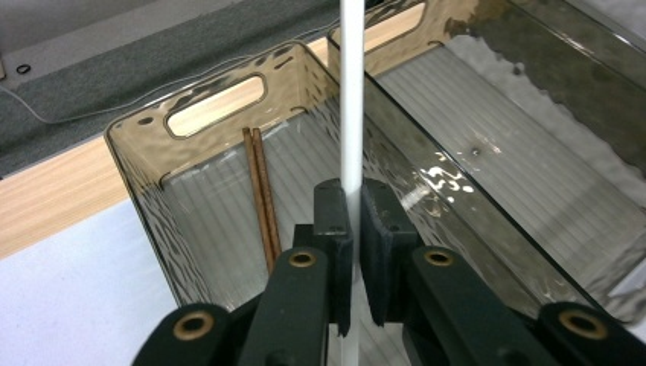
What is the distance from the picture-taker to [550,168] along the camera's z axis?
0.28 m

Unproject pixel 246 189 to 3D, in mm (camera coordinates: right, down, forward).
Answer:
(-64, 5, 278)

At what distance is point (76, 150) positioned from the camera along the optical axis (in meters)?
0.32

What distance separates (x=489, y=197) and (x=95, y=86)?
4.764 feet

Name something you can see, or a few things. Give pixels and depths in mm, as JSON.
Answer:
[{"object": "brown chopsticks", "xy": [261, 199], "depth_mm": 268}, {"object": "white chopstick", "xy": [351, 92], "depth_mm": 85}]

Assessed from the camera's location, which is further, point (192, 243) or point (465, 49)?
point (465, 49)

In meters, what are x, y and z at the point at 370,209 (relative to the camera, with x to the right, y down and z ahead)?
(0.012, 0.007, 0.085)

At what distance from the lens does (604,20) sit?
370 millimetres

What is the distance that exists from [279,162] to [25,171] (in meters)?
0.24

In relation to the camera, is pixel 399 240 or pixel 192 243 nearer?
pixel 399 240

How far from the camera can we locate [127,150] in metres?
0.23

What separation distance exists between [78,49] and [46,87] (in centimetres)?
20.8

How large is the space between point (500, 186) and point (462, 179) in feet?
0.33

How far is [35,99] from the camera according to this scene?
3.888ft

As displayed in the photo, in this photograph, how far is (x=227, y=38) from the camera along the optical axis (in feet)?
4.45

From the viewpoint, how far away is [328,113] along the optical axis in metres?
0.28

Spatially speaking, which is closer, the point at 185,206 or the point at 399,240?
the point at 399,240

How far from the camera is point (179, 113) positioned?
24.7cm
